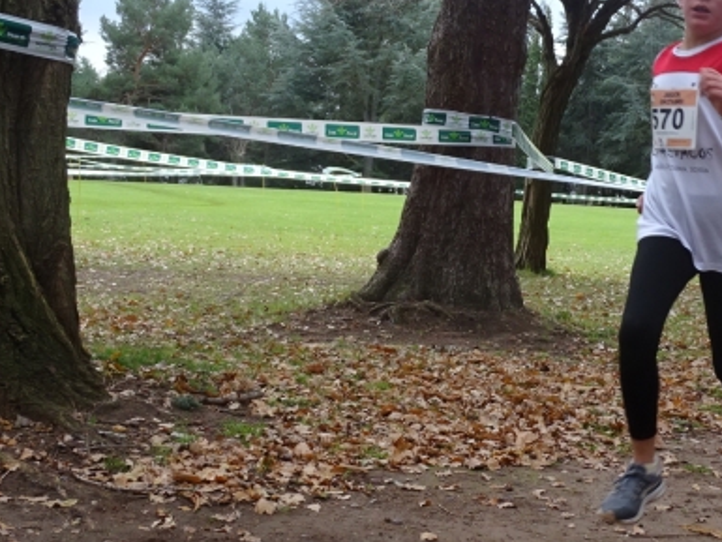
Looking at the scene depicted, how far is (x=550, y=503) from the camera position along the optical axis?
198 inches

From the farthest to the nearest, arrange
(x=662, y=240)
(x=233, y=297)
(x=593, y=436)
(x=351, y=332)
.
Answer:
(x=233, y=297) > (x=351, y=332) > (x=593, y=436) > (x=662, y=240)

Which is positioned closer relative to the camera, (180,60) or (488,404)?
(488,404)

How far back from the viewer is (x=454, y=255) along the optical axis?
31.0ft

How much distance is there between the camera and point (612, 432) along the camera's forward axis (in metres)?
6.45

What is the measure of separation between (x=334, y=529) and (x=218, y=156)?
58.0 meters

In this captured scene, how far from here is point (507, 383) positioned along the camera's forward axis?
761 cm

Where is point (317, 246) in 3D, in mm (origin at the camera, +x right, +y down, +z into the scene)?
(-838, -483, 23442)

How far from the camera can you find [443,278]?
954cm

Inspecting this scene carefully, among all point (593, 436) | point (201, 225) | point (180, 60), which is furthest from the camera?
point (180, 60)

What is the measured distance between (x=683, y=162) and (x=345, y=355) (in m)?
4.50

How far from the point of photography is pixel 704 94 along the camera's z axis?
3.86m

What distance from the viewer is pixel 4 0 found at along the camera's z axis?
537cm

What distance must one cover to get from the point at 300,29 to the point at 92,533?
6361cm

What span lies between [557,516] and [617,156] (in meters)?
65.8

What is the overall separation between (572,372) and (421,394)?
1.55 metres

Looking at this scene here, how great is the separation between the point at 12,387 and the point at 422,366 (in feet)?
10.6

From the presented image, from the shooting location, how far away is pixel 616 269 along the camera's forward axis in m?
20.1

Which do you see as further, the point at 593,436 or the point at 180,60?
the point at 180,60

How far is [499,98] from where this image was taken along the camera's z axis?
957cm

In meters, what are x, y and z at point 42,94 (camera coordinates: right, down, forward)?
(-1.45, -0.81, 5.56)

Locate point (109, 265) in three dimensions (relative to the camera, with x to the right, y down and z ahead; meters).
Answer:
(-3.37, -0.08, 16.28)

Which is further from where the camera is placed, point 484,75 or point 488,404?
point 484,75
